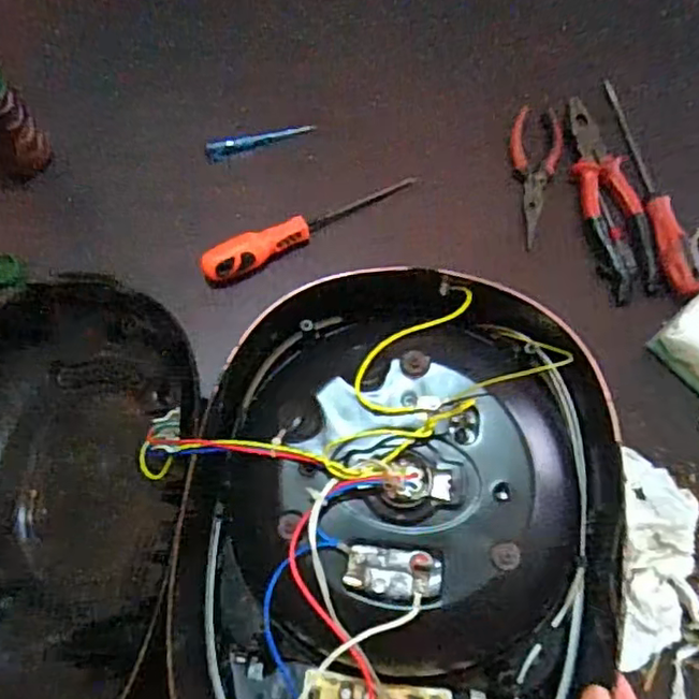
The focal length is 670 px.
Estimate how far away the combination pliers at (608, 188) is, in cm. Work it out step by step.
Opposite edges: (576, 97), (647, 294)
Actual size across the view ≈ 20.0 cm
Size in the image = √((647 − 576)² + (294 − 97)²) = 209 px
Depth = focal length × actual size / size in the image = 670 × 20.0 / 209 = 64.1 cm
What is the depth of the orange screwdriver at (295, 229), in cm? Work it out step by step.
Opposite edges: (205, 281), (413, 177)
Actual size across the view ≈ 22.4 cm
Size in the image = √((413 − 205)² + (281 − 177)²) = 233 px
Depth = focal length × actual size / size in the image = 670 × 22.4 / 233 = 64.4 cm
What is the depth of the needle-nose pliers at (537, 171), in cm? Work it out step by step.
Opposite edges: (556, 113), (526, 249)
Actual size across the view ≈ 13.6 cm
Size in the image = √((556 − 526)² + (249 − 113)²) = 139 px
Depth = focal length × actual size / size in the image = 670 × 13.6 / 139 = 65.6 cm
